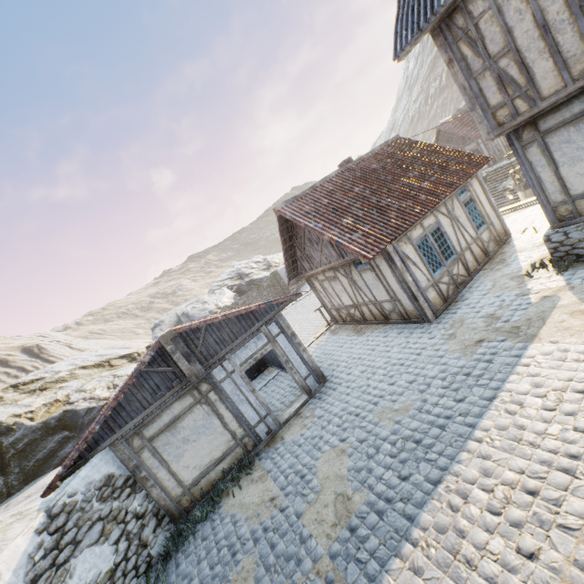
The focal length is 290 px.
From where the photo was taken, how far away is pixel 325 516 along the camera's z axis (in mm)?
5586

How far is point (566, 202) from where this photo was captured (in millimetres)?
7367

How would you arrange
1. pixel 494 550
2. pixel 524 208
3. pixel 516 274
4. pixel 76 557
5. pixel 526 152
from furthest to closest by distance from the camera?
pixel 524 208 > pixel 516 274 > pixel 526 152 > pixel 76 557 > pixel 494 550

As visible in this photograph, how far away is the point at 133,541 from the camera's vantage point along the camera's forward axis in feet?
22.8

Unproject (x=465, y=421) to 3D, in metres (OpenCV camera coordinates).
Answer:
(3.33, 2.48, 5.60)

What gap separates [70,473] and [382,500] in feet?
23.7

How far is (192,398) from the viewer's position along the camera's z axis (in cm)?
835

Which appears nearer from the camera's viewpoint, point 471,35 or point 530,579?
point 530,579

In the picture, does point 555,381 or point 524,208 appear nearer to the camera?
point 555,381

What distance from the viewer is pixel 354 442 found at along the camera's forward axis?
686 cm

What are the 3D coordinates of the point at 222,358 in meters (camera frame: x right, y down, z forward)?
(-2.10, 1.99, 8.77)

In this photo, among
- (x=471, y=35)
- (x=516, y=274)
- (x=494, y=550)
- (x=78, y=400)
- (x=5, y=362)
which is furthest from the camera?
(x=5, y=362)

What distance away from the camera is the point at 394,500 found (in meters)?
5.07

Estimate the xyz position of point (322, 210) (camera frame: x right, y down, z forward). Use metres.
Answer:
(1.09, -2.92, 10.45)

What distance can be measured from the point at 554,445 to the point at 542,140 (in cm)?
685

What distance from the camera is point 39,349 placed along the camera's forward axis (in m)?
41.9

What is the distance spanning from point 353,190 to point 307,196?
69.6 inches

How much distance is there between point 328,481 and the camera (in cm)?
629

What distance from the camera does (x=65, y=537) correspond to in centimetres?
604

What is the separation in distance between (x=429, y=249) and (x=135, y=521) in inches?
444

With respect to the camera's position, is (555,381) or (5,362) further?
(5,362)

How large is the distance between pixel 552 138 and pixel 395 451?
26.4 feet

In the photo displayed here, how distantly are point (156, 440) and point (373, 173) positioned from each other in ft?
38.9
